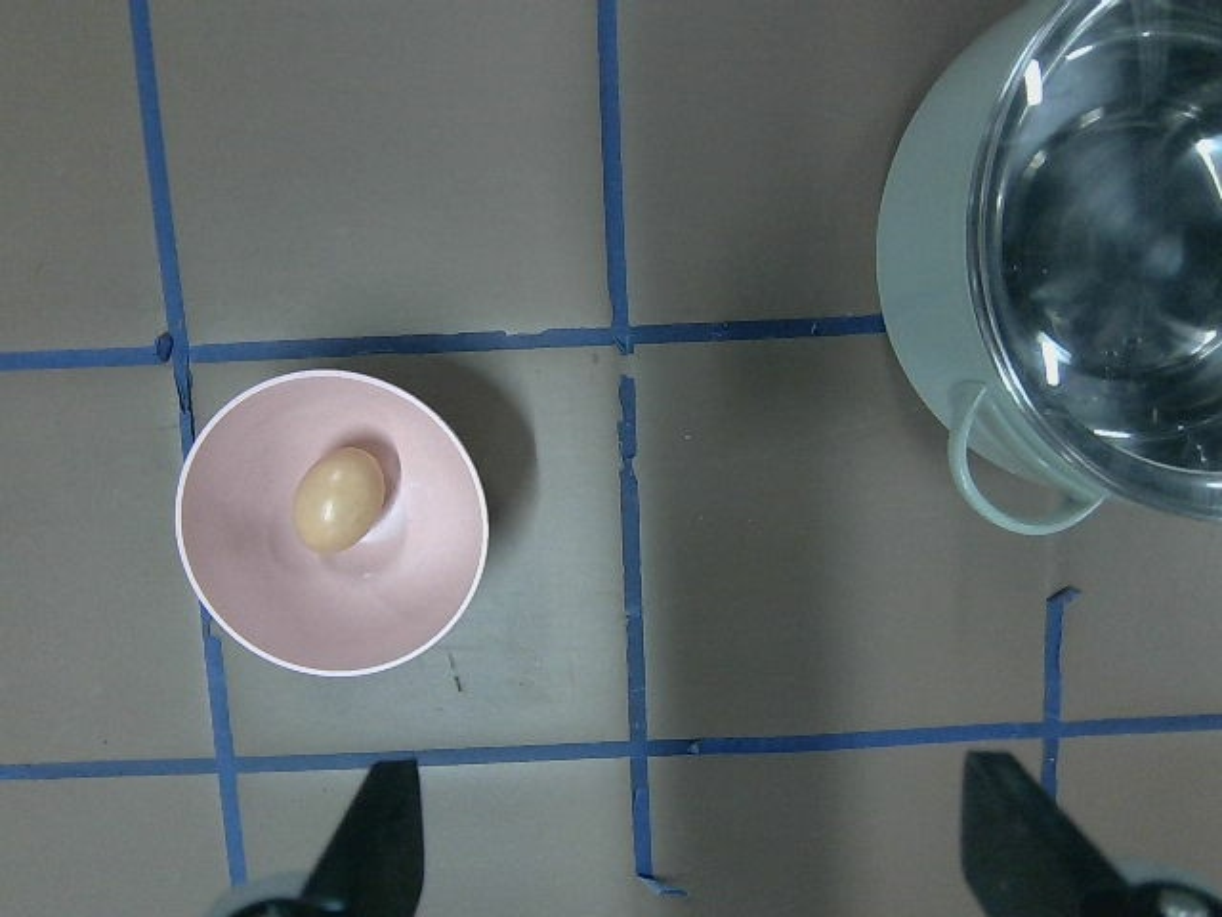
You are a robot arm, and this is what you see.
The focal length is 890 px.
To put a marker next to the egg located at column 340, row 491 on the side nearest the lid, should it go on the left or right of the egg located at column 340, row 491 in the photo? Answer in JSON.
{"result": "right"}
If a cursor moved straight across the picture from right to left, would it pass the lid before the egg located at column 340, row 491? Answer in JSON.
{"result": "yes"}
